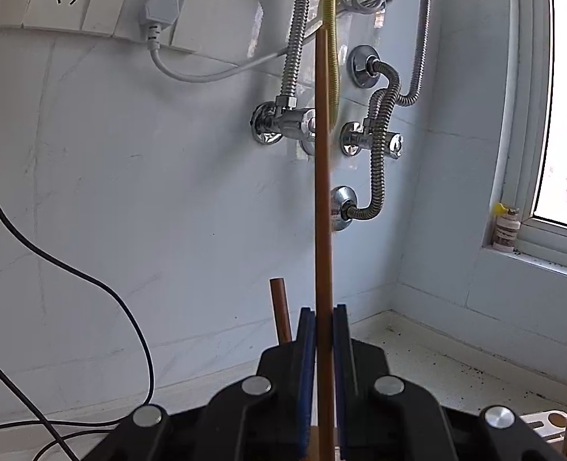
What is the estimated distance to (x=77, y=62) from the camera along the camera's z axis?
0.231m

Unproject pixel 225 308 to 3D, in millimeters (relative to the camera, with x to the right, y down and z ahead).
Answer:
(-70, 92, 406)

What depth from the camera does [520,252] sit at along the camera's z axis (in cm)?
52.2

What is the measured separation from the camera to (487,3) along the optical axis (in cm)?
46.7

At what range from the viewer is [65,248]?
0.881ft

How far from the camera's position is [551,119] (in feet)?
1.602

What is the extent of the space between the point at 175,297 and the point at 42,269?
14.7cm

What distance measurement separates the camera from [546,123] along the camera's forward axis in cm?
48.5

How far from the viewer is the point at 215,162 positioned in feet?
1.143

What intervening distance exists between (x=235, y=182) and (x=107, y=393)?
0.904 feet

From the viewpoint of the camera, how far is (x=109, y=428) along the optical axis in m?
0.312

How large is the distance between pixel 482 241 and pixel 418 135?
0.223 m

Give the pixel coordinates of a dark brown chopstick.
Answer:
(322, 195)

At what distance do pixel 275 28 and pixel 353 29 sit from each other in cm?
13.5

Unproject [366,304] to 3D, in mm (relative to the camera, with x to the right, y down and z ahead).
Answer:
(149, 134, 612)

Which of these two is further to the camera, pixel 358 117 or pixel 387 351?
pixel 387 351

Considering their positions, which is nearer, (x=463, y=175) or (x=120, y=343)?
(x=120, y=343)
